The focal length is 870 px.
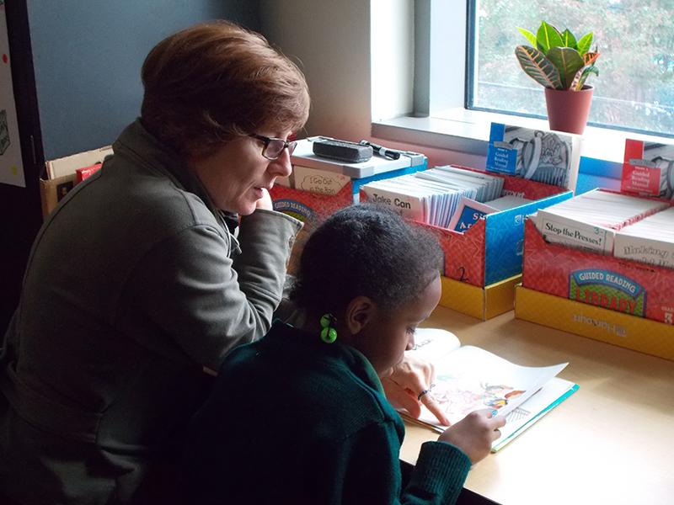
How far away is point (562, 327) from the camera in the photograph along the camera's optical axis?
1618 mm

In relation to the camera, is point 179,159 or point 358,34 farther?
point 358,34

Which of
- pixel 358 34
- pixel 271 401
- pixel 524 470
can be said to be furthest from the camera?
pixel 358 34

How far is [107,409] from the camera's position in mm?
1200

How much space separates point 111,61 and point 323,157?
539 millimetres

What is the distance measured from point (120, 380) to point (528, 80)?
1463mm

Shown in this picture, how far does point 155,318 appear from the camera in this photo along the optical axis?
117 centimetres

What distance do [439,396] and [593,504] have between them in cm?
35

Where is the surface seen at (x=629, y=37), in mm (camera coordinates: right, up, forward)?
(685, 504, 2037)

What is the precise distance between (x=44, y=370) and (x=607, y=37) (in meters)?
1.52

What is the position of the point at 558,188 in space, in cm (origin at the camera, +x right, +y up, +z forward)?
(46, 13, 180)

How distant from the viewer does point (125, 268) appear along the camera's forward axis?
1.14 m

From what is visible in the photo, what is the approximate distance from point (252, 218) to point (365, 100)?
929 millimetres

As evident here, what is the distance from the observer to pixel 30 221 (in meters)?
2.08

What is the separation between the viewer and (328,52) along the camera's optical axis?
90.1 inches

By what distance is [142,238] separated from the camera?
3.75ft

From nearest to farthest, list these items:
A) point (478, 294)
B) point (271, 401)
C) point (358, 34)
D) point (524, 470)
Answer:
1. point (271, 401)
2. point (524, 470)
3. point (478, 294)
4. point (358, 34)

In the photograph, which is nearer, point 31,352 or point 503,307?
point 31,352

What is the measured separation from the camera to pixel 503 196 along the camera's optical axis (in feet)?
6.25

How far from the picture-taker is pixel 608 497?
3.65ft

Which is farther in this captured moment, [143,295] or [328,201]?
[328,201]

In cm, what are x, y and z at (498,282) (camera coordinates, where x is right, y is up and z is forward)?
(32, -6, 171)

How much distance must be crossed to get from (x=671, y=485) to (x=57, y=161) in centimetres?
143
